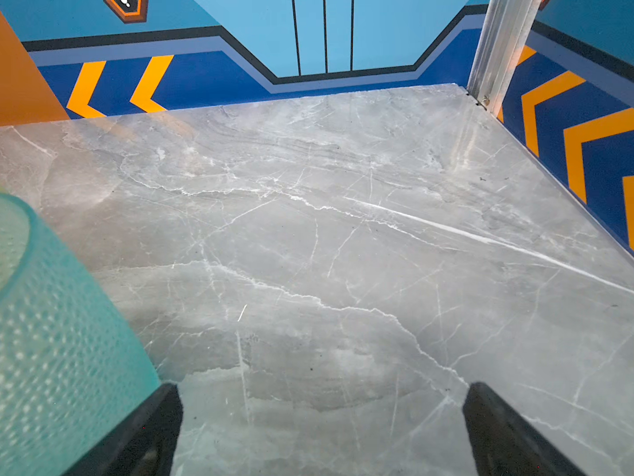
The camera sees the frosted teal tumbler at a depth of 8.8 centimetres.
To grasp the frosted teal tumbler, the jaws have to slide left.
